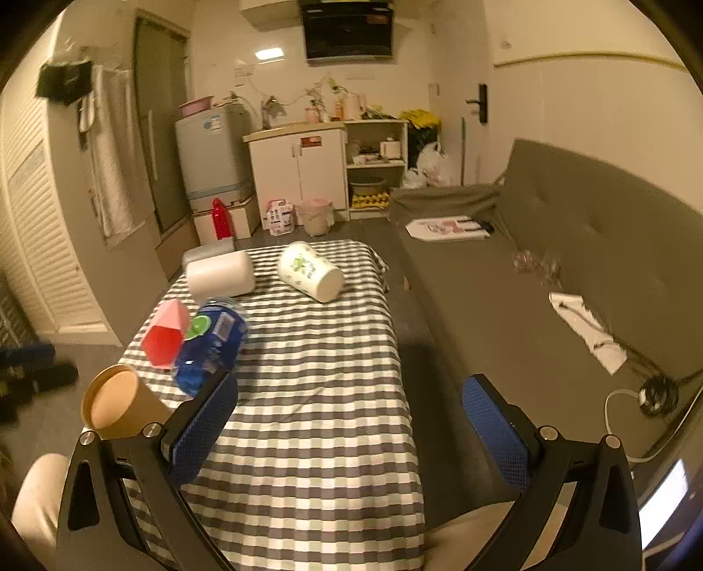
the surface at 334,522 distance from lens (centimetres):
14.8
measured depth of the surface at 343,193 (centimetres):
197.6
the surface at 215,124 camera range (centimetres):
147.0
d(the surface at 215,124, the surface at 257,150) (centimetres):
39.3
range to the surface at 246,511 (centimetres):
15.0
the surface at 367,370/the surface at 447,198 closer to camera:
surface at 367,370
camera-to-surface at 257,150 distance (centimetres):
172.5
